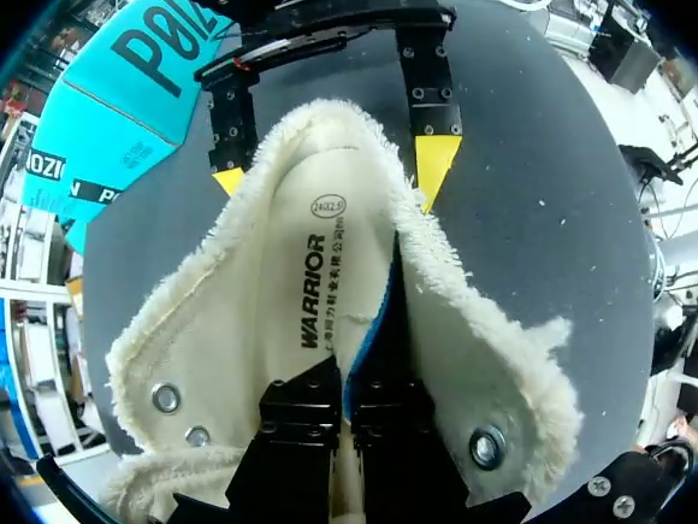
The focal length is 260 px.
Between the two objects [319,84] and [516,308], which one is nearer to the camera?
[516,308]

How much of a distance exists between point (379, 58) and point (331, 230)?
0.515 ft

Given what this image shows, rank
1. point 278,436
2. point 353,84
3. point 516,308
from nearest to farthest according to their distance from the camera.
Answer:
point 278,436 < point 516,308 < point 353,84

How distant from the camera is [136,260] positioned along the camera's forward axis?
0.613ft

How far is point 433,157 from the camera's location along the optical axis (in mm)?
92

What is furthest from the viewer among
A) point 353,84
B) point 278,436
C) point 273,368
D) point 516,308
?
point 353,84

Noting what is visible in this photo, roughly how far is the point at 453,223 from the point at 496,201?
29 mm

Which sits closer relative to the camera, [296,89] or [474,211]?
[474,211]

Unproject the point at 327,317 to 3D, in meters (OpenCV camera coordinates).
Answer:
(-0.008, 0.021, 0.094)

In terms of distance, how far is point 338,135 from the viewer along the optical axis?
0.341ft

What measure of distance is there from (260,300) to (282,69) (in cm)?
20.4

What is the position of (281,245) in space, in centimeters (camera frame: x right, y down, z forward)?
(-2.7, -0.7, 10.0)

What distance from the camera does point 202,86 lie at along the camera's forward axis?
9.6 centimetres

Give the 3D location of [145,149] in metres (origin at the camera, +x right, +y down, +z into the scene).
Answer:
(-0.191, -0.108, 0.165)

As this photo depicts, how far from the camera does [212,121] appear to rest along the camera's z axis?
0.335ft

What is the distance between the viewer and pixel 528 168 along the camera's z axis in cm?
11.6

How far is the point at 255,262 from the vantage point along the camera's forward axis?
0.091m

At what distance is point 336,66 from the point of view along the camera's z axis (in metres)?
0.157

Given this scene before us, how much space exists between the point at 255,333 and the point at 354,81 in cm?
17.4

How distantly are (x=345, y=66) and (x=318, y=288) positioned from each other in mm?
172

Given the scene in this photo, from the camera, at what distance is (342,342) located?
0.298ft

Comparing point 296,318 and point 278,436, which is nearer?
point 278,436

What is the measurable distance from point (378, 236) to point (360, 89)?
0.400 ft
